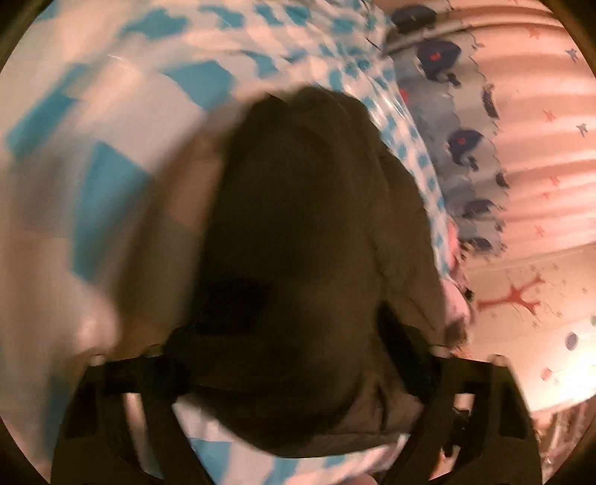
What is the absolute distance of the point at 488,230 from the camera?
121.8 cm

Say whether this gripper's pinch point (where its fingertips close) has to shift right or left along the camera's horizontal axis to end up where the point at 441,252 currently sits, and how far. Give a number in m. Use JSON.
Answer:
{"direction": "right", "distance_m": 0.682}

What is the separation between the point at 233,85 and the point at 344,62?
1.373 ft

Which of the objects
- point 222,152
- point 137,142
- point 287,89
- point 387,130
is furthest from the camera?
point 387,130

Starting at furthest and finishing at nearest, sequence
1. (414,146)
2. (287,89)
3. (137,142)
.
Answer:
(414,146)
(287,89)
(137,142)

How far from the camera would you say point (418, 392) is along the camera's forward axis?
0.209 ft

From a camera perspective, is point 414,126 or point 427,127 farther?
point 427,127

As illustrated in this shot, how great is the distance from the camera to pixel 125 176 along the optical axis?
0.079 metres

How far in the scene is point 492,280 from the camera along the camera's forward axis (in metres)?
1.452

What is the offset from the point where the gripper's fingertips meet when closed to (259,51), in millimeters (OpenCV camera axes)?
(-38, -241, 50)

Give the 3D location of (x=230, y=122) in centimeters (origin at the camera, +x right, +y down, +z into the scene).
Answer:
(-4.6, -8.6, 14.2)

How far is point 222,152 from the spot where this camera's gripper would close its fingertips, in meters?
0.106

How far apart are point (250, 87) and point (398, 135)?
0.642 m

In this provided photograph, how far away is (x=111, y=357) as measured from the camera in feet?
0.219

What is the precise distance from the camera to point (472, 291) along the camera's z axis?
1.519m

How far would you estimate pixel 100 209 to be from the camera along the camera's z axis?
7.0cm

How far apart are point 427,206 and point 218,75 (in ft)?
3.032

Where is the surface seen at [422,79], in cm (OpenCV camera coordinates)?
(55.5, -72.7, 70.6)

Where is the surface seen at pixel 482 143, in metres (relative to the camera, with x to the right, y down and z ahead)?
(0.962, -0.524, 0.811)

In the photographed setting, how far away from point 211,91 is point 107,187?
97 mm

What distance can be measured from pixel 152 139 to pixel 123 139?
0.016m

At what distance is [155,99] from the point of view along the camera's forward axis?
0.089 meters

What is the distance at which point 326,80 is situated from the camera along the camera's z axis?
1.044 ft

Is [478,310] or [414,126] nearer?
[414,126]

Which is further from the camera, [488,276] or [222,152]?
[488,276]

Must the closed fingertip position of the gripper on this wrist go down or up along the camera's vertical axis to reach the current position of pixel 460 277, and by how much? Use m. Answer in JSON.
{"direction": "down", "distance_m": 0.171}

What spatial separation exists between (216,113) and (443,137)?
121.0 centimetres
